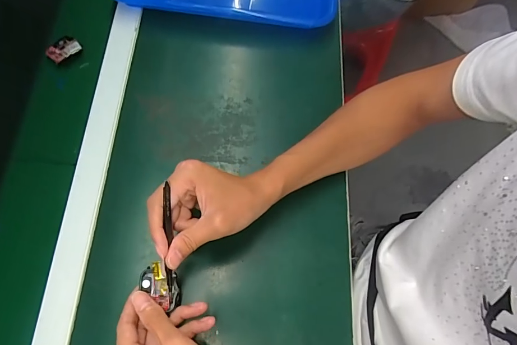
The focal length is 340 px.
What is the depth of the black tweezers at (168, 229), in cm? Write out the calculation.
Edge pixels: (169, 182), (168, 288)
Real size across the view ≈ 9.8 cm
Apparent size = sqrt((169 - 168)^2 + (288 - 182)^2) = 106 px
Distance from the camera = focal length * real size / apparent size = 340 * 9.8 / 106 = 31.4 cm
